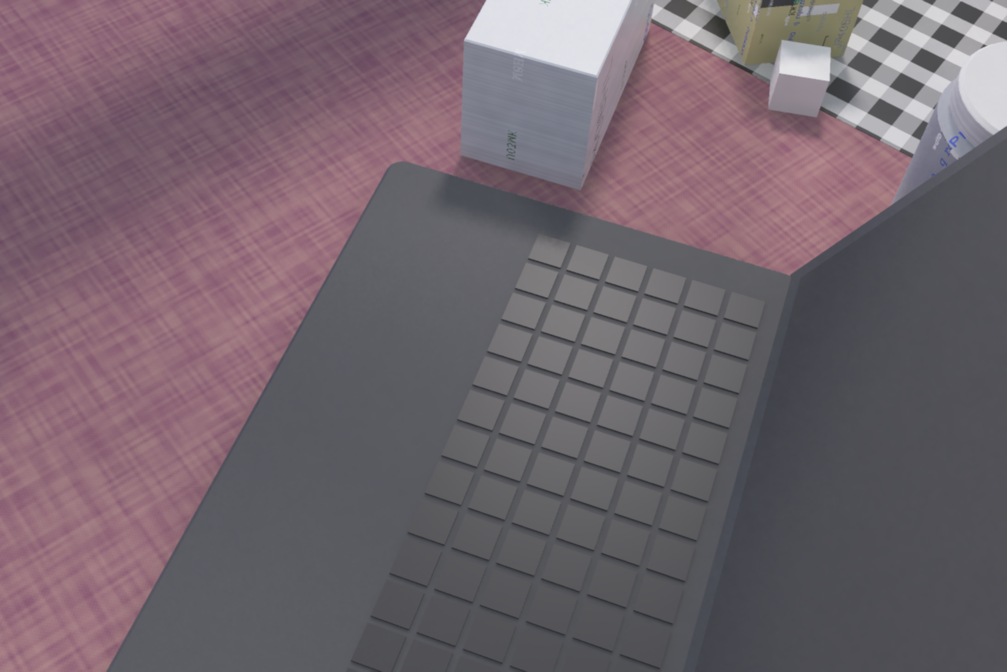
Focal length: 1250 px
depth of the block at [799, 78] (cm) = 65
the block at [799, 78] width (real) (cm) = 3
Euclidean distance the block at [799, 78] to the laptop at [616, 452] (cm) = 24
